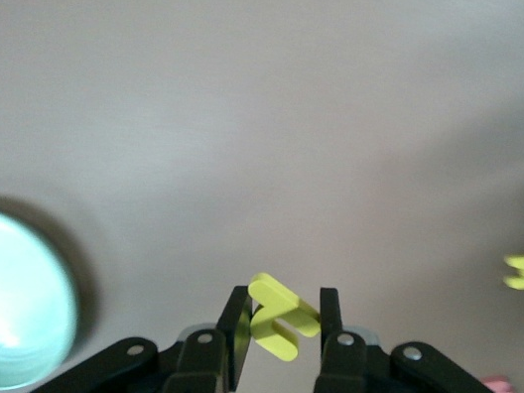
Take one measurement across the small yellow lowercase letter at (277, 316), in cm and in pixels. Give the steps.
True size ≈ 2.4 cm
Endpoints: (258, 342), (294, 294)
Size in the image = sqrt((294 - 258)^2 + (342 - 294)^2) = 60 px
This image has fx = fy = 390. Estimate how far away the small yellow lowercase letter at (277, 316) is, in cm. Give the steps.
Depth = focal length * true size / size in the image = 390 * 2.4 / 60 = 15.6 cm
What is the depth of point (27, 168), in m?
0.369
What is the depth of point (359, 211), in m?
0.352
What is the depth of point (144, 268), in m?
0.382
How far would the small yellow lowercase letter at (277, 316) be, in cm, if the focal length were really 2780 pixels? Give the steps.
Depth = focal length * true size / size in the image = 2780 * 2.4 / 60 = 111.2 cm
